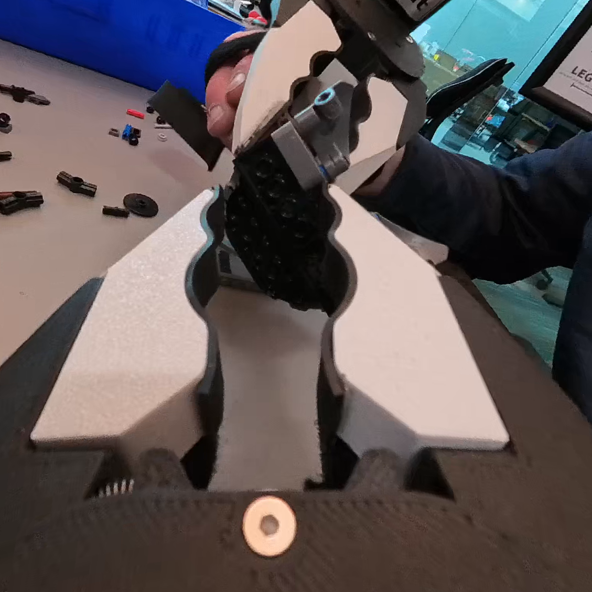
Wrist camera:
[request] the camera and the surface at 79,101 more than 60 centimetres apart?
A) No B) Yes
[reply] A
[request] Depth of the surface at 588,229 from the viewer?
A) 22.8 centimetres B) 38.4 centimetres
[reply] B
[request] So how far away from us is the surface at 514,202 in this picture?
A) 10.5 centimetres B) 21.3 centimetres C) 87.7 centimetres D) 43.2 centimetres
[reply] D
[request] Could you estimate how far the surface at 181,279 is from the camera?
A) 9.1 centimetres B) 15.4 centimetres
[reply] A
